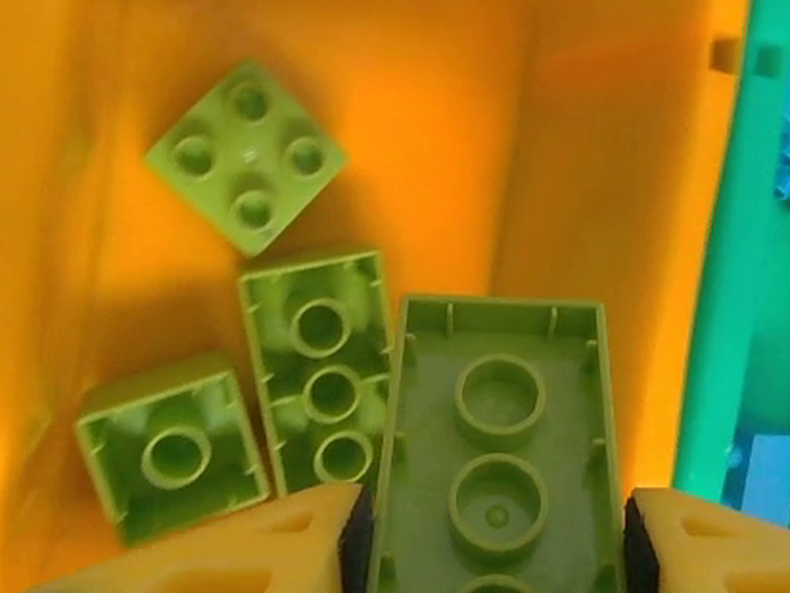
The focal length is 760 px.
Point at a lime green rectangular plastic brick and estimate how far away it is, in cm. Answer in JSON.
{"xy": [497, 576], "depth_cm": 8.2}
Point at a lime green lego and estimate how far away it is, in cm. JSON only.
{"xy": [246, 156], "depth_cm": 16.2}
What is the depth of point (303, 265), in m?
0.165
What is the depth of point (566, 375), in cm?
10.1
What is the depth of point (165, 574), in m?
0.069
